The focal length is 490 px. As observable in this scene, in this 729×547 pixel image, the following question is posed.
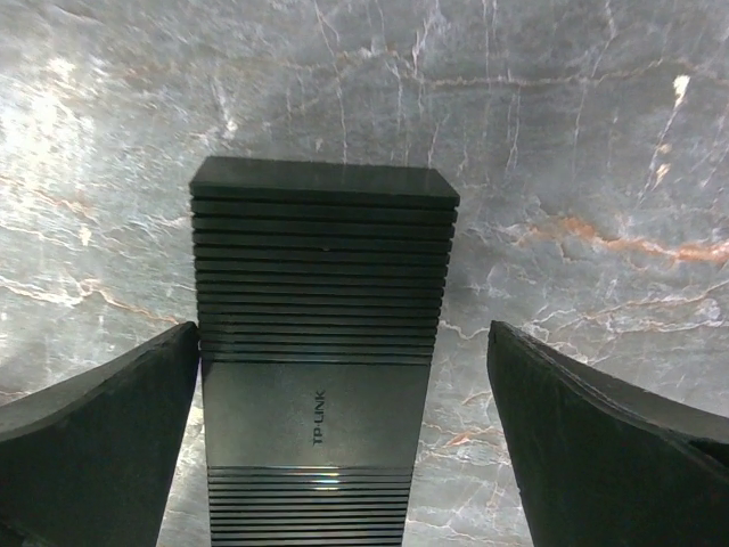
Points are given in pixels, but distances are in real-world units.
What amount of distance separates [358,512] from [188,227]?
0.11 m

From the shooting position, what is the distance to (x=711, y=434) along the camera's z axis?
66 millimetres

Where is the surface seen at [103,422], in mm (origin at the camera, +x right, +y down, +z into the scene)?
(-48, 28, 89)

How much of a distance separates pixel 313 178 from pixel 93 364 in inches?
3.93

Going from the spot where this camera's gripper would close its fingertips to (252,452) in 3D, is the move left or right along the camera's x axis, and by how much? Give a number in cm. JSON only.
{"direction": "left", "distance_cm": 2.7}

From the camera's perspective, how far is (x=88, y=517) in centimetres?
8.4

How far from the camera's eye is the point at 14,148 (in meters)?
0.13

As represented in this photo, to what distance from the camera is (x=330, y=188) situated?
0.389 feet

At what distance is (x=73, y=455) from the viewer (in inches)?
3.12

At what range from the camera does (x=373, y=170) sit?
13.9cm

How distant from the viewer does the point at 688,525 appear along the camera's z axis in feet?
0.21

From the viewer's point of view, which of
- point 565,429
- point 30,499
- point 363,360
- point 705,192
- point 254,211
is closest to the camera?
point 30,499

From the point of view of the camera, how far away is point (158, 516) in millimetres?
115

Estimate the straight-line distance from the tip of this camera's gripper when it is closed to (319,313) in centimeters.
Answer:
2.1

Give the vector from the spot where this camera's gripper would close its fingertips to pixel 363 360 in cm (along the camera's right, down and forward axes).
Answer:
(0.7, 0.7, -1.1)

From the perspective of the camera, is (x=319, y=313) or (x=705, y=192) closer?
(x=319, y=313)

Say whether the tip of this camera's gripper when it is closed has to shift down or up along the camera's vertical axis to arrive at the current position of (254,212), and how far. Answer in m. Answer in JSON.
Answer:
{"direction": "up", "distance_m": 0.032}

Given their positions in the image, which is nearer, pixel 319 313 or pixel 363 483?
pixel 319 313

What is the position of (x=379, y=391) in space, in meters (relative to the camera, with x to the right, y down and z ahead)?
(0.004, 0.034, 0.143)

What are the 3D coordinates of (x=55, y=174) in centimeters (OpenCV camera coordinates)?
(-8.7, -2.8, 13.4)

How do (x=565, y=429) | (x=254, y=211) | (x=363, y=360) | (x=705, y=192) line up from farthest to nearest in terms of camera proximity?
(x=705, y=192), (x=363, y=360), (x=254, y=211), (x=565, y=429)

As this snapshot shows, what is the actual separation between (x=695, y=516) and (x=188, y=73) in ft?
0.45

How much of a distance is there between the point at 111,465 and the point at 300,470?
71 mm

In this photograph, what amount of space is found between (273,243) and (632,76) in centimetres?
11.2

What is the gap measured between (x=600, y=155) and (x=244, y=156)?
0.347 ft

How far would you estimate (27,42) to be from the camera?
12.0 centimetres
